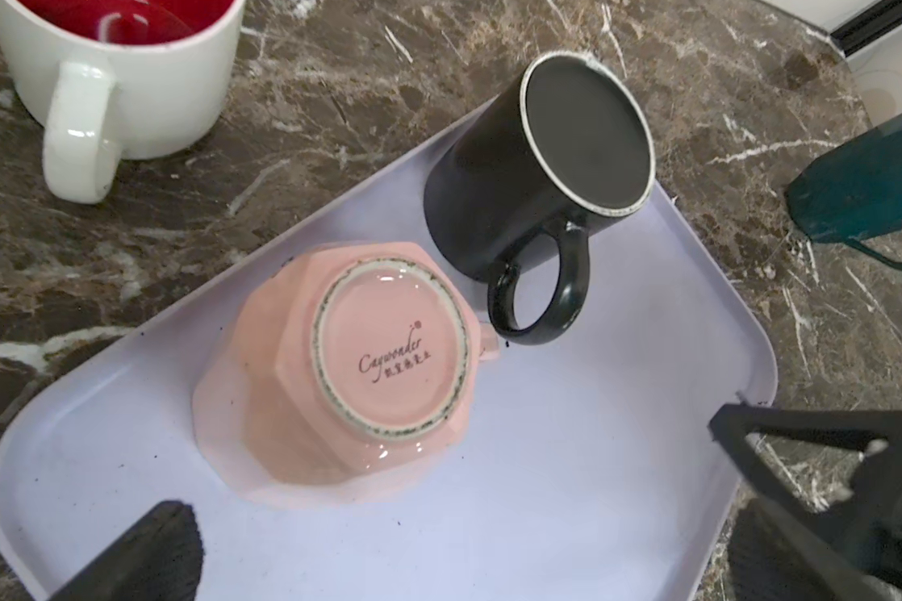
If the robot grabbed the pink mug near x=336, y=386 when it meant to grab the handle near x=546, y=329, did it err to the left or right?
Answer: left
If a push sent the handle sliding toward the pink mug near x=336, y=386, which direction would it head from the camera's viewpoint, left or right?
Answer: left
